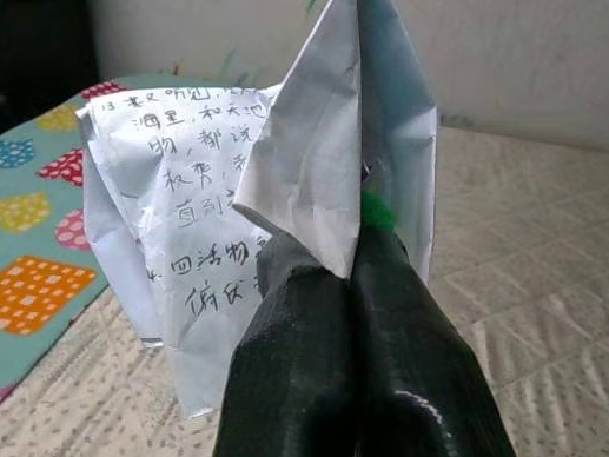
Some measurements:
What distance is point column 42, row 451 from the camera at?
Options: 476 millimeters | 223 millimeters

476 millimeters

closer one? point column 491, row 310 / point column 4, row 436
Options: point column 4, row 436 | point column 491, row 310

point column 4, row 436

Report the depth value at point column 103, row 249.
Options: 69 millimeters | 123 millimeters | 219 millimeters

123 millimeters

Between point column 21, row 390 and point column 211, row 179, what's closest to the camera?
Options: point column 211, row 179 | point column 21, row 390

point column 211, row 179

